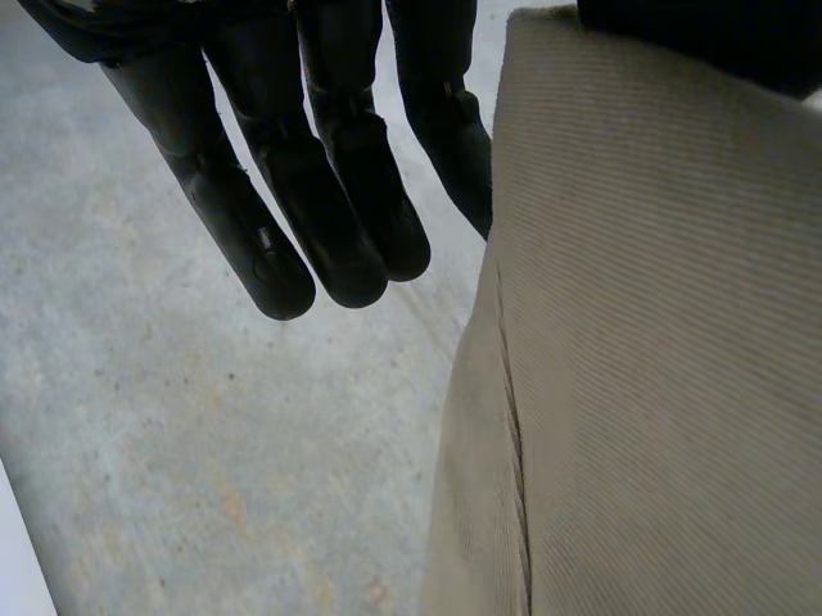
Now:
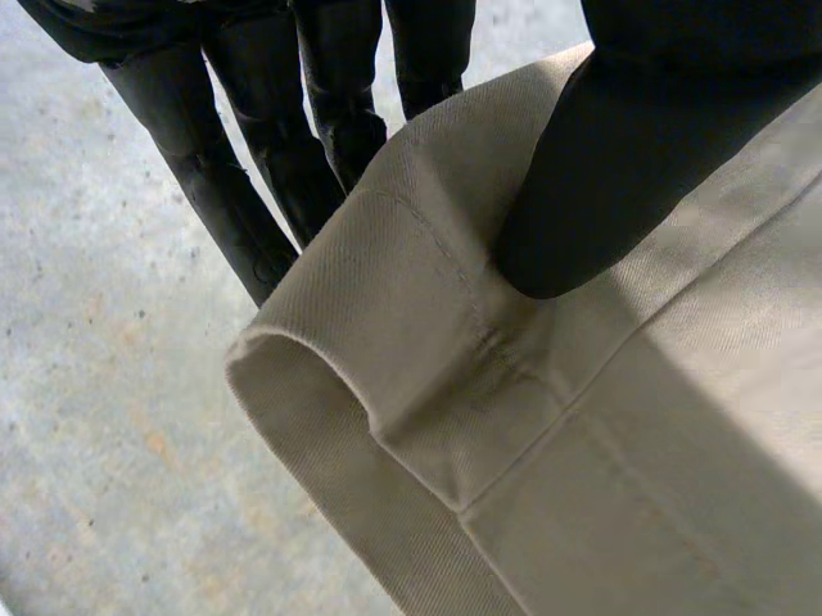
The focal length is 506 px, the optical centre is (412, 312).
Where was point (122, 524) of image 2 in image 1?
[191, 588]
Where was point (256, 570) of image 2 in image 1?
out of view
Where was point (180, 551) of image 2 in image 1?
out of view
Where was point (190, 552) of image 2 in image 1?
out of view
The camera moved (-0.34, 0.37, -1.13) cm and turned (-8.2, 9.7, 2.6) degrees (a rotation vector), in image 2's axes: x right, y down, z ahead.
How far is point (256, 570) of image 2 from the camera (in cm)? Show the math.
In image 1: out of view, so can't triangulate
Depth by eye ≈ 53.3 cm
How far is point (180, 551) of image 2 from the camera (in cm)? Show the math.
In image 1: out of view, so can't triangulate
Depth by eye ≈ 52.7 cm
